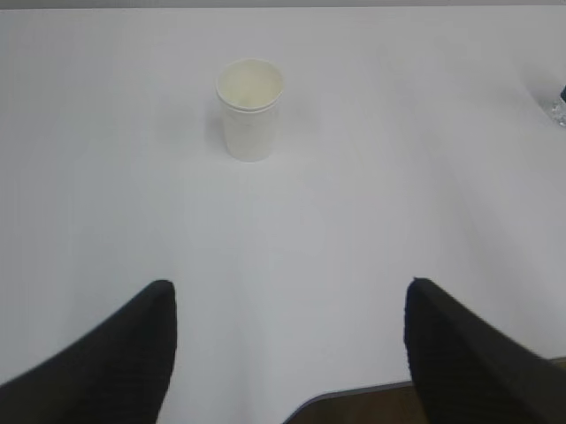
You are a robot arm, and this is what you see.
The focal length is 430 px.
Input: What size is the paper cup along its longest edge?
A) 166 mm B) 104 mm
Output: B
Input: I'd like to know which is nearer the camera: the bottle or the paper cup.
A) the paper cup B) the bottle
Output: A
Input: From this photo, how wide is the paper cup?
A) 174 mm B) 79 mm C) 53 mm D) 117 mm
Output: C
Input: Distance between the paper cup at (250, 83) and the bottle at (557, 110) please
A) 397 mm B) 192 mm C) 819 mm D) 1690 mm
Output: A
